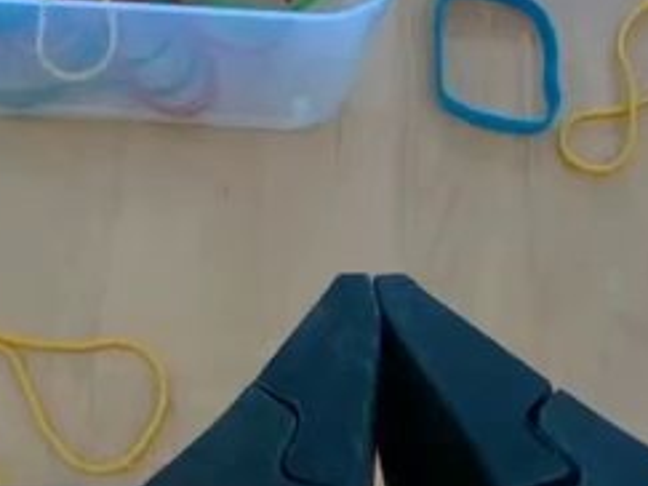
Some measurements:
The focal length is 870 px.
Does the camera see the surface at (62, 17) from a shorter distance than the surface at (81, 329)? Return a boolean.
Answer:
true
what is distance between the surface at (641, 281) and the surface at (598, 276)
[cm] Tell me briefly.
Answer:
The distance from the surface at (641, 281) to the surface at (598, 276) is 1.4cm.
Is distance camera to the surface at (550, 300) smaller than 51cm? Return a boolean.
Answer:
true
